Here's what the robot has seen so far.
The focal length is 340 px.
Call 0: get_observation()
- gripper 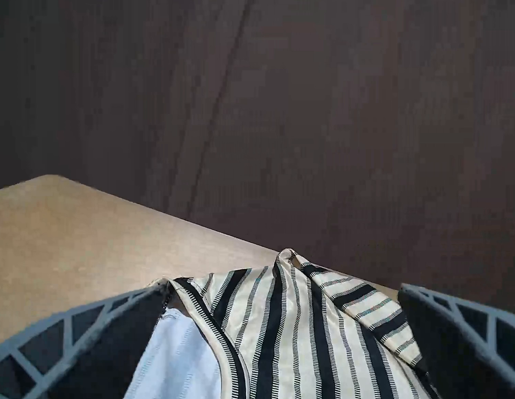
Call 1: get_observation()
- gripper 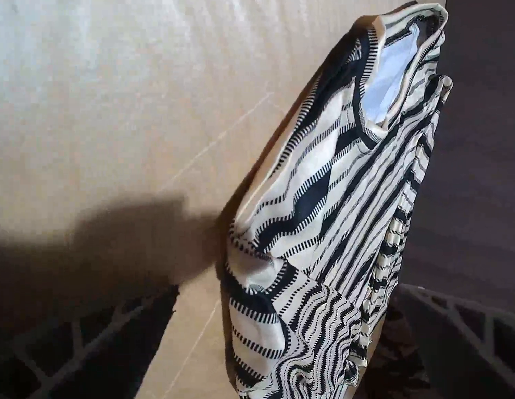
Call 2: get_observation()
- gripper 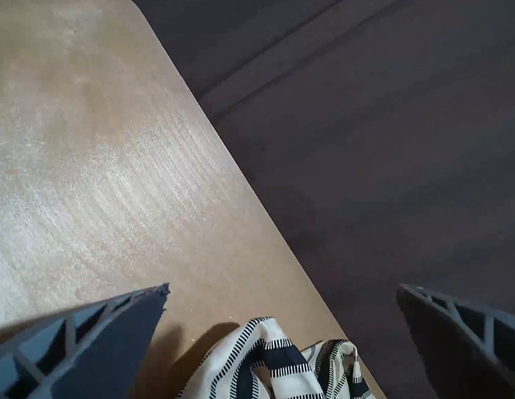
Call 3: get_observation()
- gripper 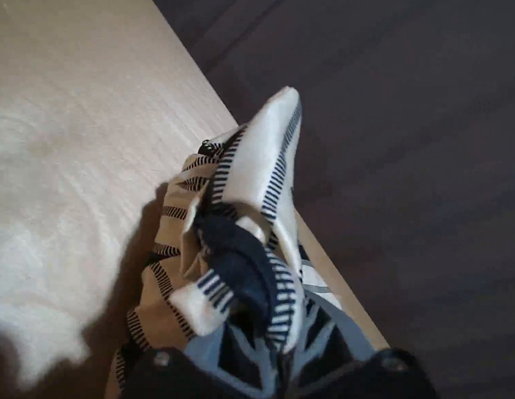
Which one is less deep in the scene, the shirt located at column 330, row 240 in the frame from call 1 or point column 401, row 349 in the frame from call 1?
shirt located at column 330, row 240 in the frame from call 1
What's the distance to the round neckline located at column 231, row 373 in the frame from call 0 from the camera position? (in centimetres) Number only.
25.0
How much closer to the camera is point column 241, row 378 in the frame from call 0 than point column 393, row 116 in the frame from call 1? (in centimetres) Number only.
4.9
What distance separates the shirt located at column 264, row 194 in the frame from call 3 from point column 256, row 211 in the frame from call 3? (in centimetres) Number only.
0.7
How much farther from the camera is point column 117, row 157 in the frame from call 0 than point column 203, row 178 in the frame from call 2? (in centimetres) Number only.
77.2
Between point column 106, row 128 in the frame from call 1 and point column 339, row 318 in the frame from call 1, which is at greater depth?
point column 339, row 318 in the frame from call 1
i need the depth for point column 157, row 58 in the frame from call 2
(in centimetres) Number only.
28.7
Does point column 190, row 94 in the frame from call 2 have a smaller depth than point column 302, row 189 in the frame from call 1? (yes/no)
no
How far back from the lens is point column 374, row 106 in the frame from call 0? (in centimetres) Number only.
90.9
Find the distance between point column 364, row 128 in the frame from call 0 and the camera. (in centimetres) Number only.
92.6
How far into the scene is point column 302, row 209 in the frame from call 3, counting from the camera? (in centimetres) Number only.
93.8
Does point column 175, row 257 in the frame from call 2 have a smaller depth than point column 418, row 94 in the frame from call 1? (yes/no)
yes
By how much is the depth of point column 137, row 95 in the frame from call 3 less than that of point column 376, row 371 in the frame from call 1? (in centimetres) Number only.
114.6
